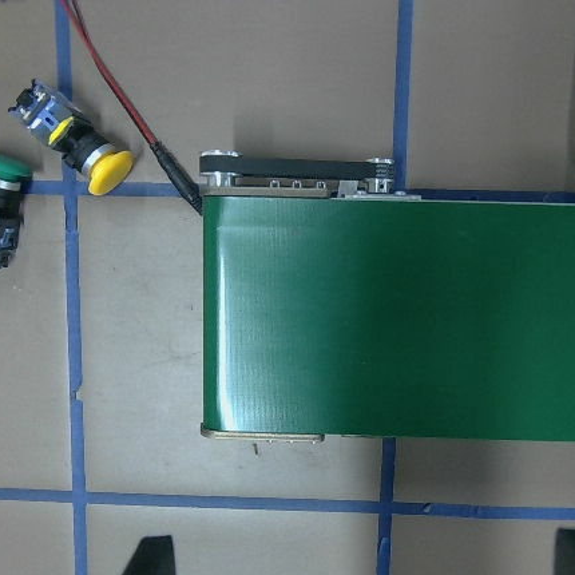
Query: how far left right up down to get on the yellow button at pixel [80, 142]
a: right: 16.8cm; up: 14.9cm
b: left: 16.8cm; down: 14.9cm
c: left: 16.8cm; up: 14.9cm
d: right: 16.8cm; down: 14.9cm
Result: c: left: 16.8cm; up: 14.9cm
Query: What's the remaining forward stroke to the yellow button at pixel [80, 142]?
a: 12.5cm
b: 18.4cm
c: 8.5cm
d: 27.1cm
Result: d: 27.1cm
